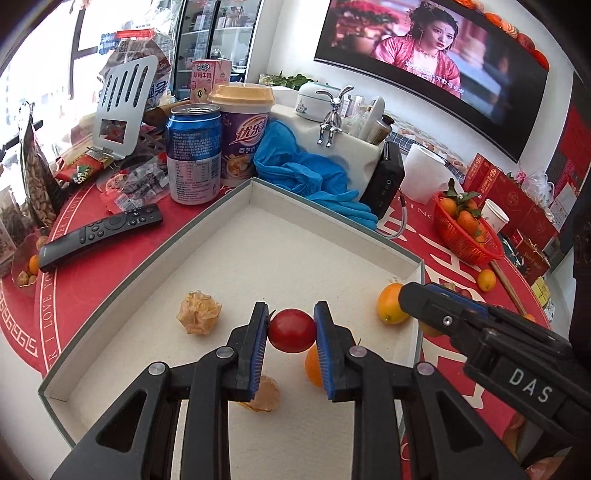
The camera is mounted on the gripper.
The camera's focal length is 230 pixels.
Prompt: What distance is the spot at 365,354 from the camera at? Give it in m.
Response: 0.074 m

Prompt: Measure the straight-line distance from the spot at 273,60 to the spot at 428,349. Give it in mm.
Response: 2188 mm

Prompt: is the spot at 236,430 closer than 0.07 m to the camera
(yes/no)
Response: no

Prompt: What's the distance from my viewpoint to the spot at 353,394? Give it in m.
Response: 0.064 m

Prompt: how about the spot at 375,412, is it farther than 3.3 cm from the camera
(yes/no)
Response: yes

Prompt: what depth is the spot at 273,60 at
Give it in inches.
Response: 56.9 in

